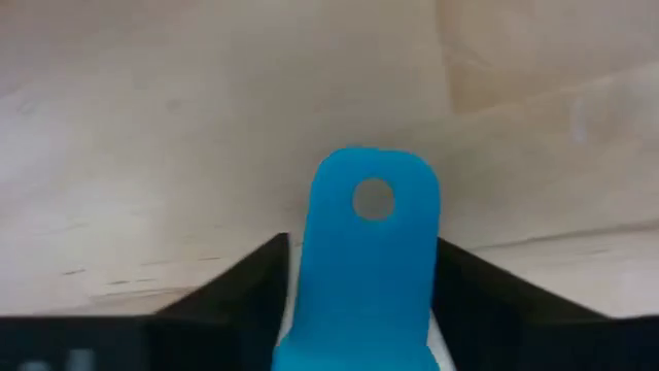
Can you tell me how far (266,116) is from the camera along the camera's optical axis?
93mm

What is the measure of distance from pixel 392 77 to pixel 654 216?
3.26 inches

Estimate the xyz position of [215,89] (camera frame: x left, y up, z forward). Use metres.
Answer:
(0.030, 0.027, 0.091)

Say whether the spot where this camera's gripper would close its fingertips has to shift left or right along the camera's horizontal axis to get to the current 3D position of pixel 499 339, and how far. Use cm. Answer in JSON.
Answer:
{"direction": "right", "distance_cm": 2.4}

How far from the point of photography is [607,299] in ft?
0.359

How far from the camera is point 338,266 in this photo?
87 mm

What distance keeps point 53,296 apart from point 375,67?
7.12 inches

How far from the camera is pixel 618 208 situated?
0.301 feet

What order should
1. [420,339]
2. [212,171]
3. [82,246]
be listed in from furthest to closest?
[82,246], [212,171], [420,339]

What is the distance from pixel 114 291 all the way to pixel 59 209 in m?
0.045

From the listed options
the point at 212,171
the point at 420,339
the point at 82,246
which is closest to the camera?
the point at 420,339

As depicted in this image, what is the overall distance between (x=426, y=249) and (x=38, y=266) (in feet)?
0.546

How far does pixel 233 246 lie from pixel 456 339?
7.9cm

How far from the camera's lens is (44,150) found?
0.112 m

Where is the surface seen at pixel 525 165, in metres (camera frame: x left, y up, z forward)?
(-0.054, 0.006, 0.089)

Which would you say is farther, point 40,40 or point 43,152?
point 43,152

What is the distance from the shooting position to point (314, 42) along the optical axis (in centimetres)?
8.1

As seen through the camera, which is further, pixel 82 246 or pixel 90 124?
pixel 82 246

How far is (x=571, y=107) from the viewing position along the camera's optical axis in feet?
0.262

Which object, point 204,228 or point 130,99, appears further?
point 204,228

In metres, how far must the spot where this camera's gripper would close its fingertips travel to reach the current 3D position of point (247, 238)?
0.040

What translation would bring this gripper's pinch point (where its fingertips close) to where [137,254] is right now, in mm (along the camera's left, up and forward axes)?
(85, -8, 23)

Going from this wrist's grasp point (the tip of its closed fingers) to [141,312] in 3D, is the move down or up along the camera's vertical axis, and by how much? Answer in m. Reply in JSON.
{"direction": "down", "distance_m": 0.040}

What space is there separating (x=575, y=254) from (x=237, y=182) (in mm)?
107

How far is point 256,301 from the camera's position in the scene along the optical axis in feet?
0.226

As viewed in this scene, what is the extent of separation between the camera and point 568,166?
0.287 ft

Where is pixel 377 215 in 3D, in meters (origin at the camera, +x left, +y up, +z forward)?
(-0.016, -0.009, 0.104)
